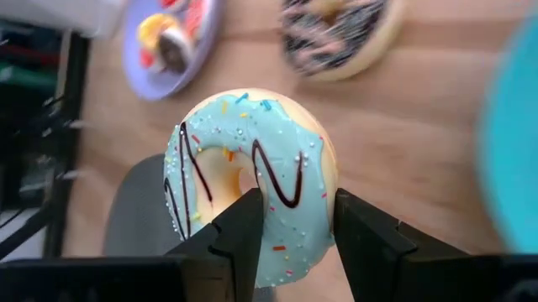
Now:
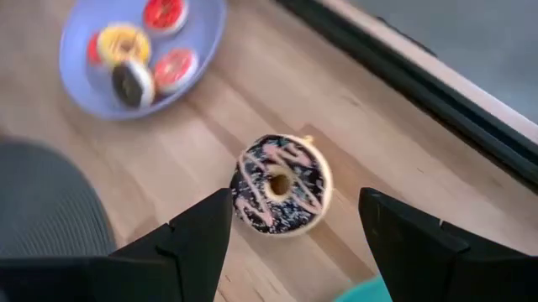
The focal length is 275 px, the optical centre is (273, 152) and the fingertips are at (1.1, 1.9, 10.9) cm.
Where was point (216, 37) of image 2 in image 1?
out of view
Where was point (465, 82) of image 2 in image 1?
out of view
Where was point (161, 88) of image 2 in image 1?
[194, 35]
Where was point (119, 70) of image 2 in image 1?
[162, 45]
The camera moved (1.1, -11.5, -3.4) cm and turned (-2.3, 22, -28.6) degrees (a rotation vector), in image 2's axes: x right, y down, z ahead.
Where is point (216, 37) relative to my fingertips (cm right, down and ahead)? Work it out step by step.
Same point in image 1: out of view, so can't triangulate
Depth ≈ 26.3 cm
Right of the camera = (x − centre x) × depth ÷ focal length = (216 − 273) × 26.3 ÷ 275 = -5.5 cm
Down from the camera = (y − centre y) × depth ÷ focal length = (37 − 152) × 26.3 ÷ 275 = -11.0 cm
Offset = (right, down, depth) − fingertips = (-5.5, -11.0, 26.3) − (1.1, 1.9, 10.9) = (-6.6, -12.9, 15.4) cm
Between the fingers? no
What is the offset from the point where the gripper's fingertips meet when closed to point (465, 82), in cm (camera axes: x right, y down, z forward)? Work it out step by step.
Same point in image 1: out of view, so can't triangulate
Depth ≈ 21.3 cm
Right of the camera ≈ 15.0 cm
Down from the camera ≈ -5.5 cm
Offset = (right, down, depth) − fingertips = (15.0, -5.5, 21.3) − (1.1, 1.9, 10.9) = (13.9, -7.4, 10.4) cm
Between the fingers? no
